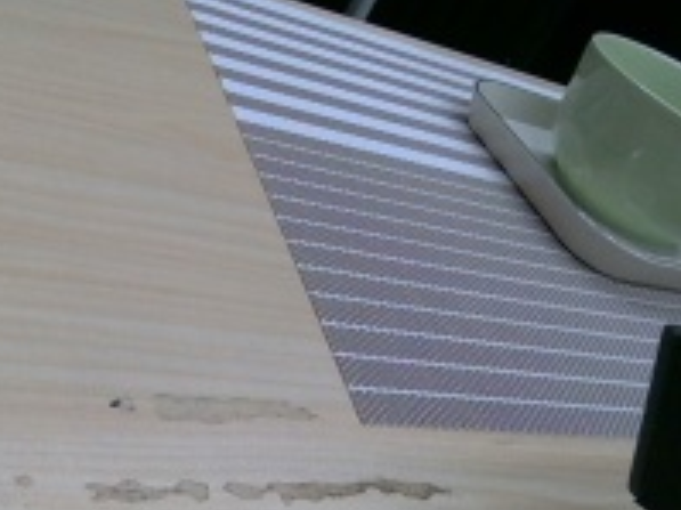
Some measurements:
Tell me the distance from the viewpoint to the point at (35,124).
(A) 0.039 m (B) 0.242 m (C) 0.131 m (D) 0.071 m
(B) 0.242 m
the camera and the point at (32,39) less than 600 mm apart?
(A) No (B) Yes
(B) Yes
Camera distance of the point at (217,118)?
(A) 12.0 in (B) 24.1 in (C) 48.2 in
(A) 12.0 in
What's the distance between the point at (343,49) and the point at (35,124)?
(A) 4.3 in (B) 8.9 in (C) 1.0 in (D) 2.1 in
(B) 8.9 in
